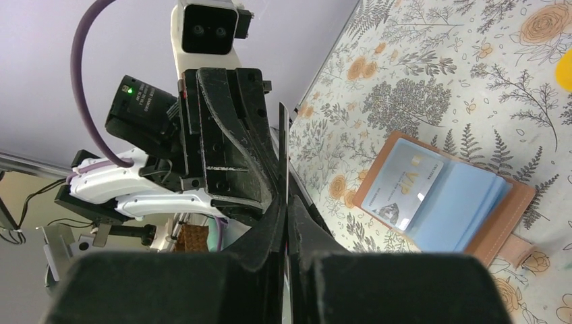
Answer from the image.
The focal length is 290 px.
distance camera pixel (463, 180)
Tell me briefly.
The distance from the camera to pixel (463, 180) is 11.0 in.
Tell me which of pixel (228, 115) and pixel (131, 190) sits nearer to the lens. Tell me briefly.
For pixel (228, 115) versus pixel (131, 190), closer to the camera is pixel (228, 115).
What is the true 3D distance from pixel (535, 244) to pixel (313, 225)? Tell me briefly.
Going straight from pixel (535, 244) to pixel (313, 225) covers 9.1 in.
